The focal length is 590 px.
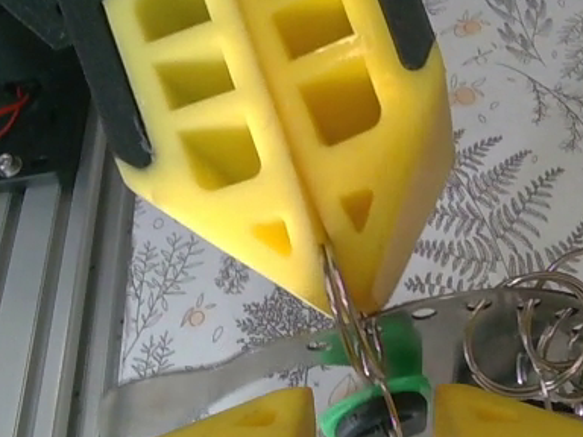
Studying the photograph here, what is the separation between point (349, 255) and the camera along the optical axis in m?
0.085

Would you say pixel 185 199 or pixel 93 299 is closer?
pixel 185 199

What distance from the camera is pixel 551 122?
313 mm

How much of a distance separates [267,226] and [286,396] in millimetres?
24

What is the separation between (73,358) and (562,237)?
0.247m

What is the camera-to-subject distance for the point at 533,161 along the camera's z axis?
30.3cm

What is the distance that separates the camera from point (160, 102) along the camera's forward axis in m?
0.090

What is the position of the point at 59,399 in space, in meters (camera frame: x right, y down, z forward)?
(-0.107, 0.084, 0.295)

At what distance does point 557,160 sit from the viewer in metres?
0.301

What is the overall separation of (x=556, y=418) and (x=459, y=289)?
209 mm

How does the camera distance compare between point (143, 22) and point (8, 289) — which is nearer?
point (143, 22)

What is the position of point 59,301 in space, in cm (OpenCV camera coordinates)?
(-11.8, 4.2, 32.2)

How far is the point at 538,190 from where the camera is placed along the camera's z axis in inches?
11.58

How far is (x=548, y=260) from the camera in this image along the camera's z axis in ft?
0.901

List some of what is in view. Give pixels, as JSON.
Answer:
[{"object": "silver key blade", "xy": [181, 380]}, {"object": "green-headed key", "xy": [390, 354]}, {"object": "keyring", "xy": [351, 308]}]

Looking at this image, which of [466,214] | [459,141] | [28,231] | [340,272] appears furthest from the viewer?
[28,231]

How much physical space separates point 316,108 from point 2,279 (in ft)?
0.975

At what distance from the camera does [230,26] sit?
87mm
